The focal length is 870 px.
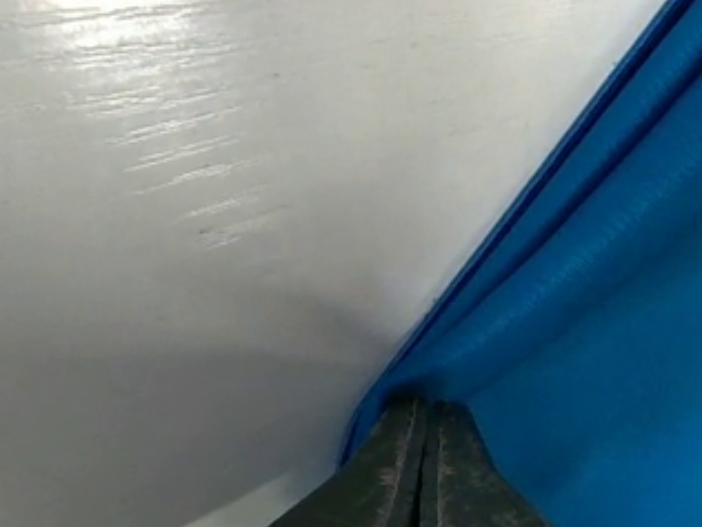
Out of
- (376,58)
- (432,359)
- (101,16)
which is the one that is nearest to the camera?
(101,16)

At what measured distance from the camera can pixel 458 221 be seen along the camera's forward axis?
5.31 inches

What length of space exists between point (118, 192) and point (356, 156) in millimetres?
31

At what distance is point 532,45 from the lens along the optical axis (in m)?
0.123

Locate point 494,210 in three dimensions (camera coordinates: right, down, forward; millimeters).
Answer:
(23, -8, 138)

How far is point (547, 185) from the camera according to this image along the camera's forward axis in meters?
0.140

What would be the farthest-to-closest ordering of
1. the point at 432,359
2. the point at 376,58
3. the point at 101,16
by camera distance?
1. the point at 432,359
2. the point at 376,58
3. the point at 101,16

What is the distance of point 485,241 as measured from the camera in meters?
0.141

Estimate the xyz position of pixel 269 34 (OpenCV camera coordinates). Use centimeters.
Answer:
(-0.9, -2.5, 9.9)

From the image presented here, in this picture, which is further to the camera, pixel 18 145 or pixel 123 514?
pixel 123 514

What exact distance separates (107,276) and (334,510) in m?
0.037

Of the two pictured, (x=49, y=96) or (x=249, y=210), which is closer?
(x=49, y=96)

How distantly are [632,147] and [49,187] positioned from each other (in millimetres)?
95

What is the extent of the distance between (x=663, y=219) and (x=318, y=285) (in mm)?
71

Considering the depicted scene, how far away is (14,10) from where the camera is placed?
8.3 centimetres

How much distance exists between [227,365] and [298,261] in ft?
0.058

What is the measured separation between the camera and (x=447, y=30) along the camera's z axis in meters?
0.112

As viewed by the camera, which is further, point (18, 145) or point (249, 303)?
point (249, 303)

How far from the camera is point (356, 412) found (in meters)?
0.146

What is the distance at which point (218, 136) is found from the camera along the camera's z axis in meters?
0.102

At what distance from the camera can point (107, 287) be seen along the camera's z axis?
104 millimetres

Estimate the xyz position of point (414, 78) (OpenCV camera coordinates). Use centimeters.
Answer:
(0.8, -2.4, 11.4)

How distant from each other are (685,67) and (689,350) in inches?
3.34
